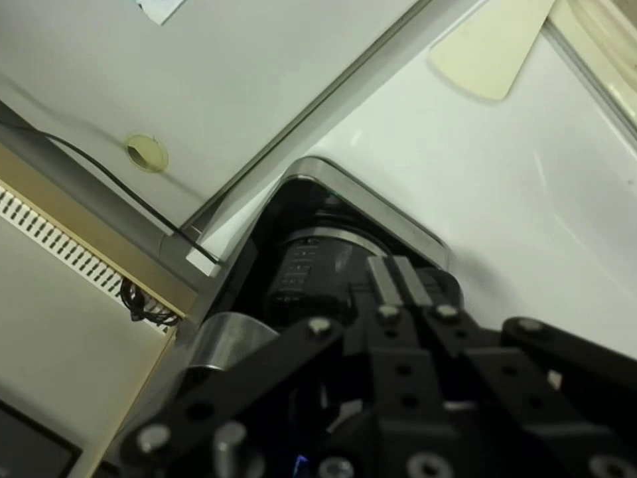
**Question:** Estimate, in the real 3D scene, the distance from the surface at <131, 344> to the surface at <378, 219>.
a: 21.9 centimetres b: 45.3 centimetres
**Answer:** b

**Question:** Am I right that the surface at <577, 418> is closer to the camera than the surface at <308, 294>, or not?
a: Yes b: No
**Answer:** a

**Question:** Which object lies further away from the lens, the surface at <192, 386> or the surface at <443, 415>?
a: the surface at <443, 415> b: the surface at <192, 386>
**Answer:** b

**Question:** Could you estimate how far the surface at <378, 219> is from the camera?
a: 26.9 centimetres b: 48.9 centimetres
**Answer:** b

**Question:** Of the surface at <472, 365> and the surface at <131, 344>, which lies nearer to the camera?
a: the surface at <131, 344> b: the surface at <472, 365>
**Answer:** b

**Question:** what's the real distance the surface at <443, 415> to the surface at <308, 294>
a: 69.2 centimetres b: 33.4 centimetres c: 16.1 centimetres d: 143.5 centimetres
**Answer:** b

